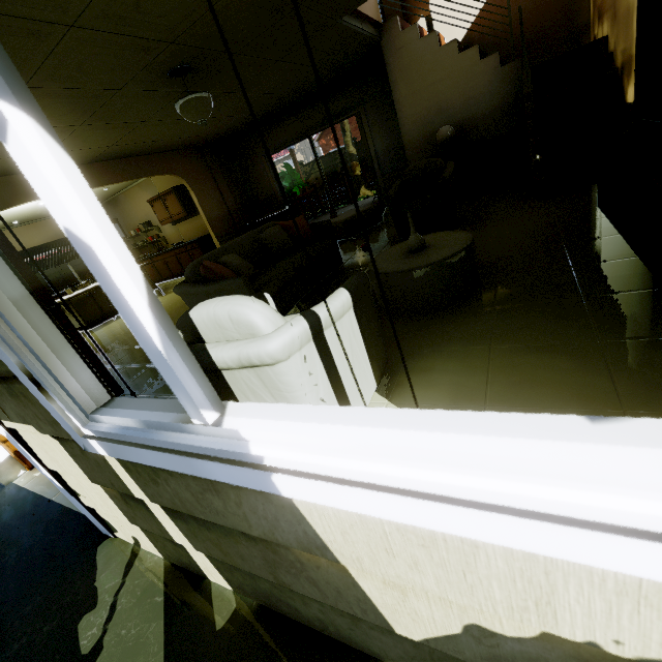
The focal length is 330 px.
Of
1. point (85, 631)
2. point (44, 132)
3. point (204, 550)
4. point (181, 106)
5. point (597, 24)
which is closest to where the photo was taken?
point (44, 132)

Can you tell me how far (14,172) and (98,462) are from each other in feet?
21.0

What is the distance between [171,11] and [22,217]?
334 inches

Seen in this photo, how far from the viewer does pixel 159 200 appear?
356 inches

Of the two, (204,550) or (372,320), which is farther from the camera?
(372,320)

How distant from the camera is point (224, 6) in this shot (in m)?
3.05

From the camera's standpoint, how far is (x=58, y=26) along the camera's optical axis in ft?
8.17

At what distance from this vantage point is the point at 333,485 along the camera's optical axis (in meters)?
0.53

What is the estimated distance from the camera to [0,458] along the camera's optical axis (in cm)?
248

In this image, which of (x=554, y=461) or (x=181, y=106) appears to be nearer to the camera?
(x=554, y=461)

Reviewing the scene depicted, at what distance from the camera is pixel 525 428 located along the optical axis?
41 centimetres

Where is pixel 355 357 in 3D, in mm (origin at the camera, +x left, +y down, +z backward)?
(-120, 130, -1636)

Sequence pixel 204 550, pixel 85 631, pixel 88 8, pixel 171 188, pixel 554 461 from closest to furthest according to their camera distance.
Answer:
1. pixel 554 461
2. pixel 204 550
3. pixel 85 631
4. pixel 88 8
5. pixel 171 188

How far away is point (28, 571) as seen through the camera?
1.65 meters

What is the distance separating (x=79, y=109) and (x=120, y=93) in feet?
1.68

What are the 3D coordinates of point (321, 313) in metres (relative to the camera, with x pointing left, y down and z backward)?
(0.04, -0.07, -1.35)

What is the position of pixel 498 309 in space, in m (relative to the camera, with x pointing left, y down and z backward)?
(-1.14, -0.15, -2.27)

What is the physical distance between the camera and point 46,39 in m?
2.58

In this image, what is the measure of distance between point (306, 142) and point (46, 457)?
66.2 metres

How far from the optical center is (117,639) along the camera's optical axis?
47.5 inches

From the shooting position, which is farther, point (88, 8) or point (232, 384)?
point (88, 8)

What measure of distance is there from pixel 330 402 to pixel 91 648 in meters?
1.24

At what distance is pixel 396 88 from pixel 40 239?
10.1m
